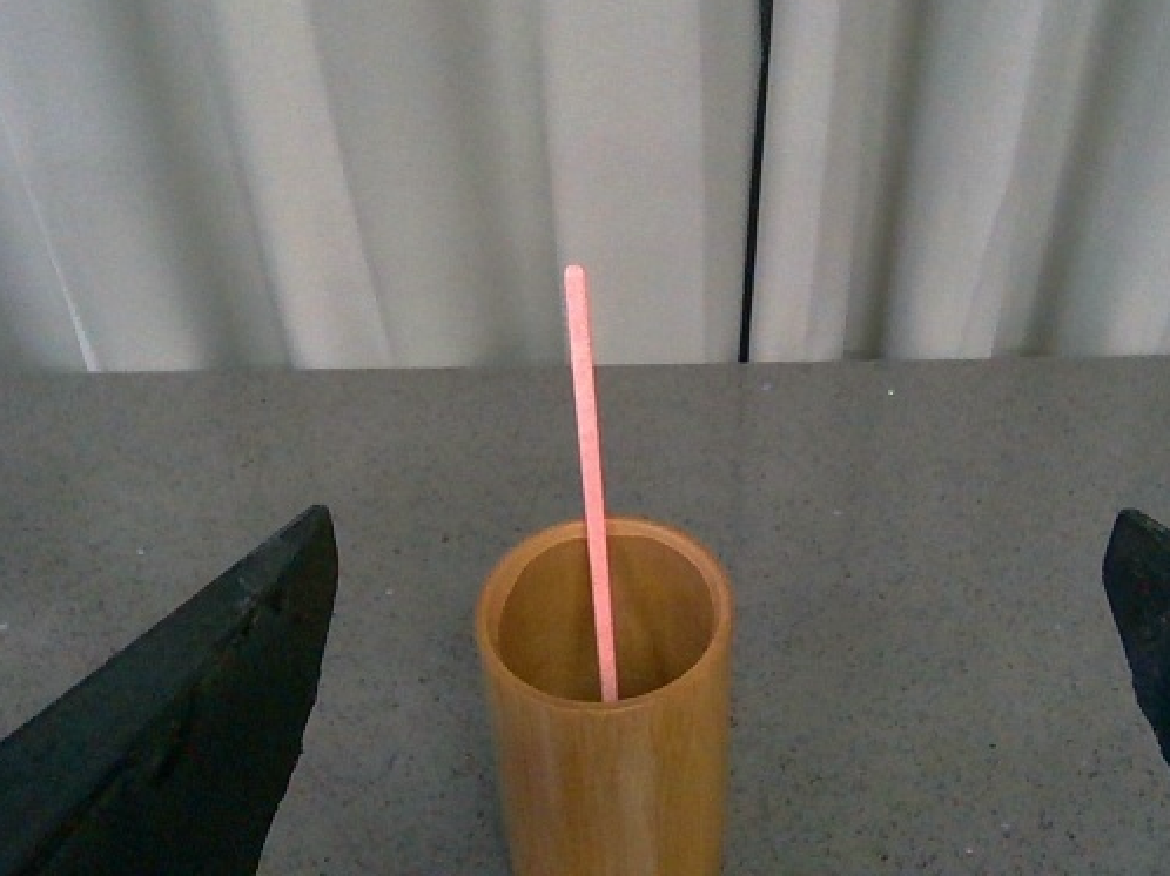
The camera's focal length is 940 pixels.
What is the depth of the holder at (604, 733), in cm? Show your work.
Real span ≈ 7.1 cm
Edges: (489, 696), (729, 696)
Span in pixels = 729 - 489 = 240 px
Distance from the camera = focal length × real span / span in pixels = 940 × 7.1 / 240 = 27.8 cm
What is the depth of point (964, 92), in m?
0.564
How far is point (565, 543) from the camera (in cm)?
31.6
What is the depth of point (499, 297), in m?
0.654
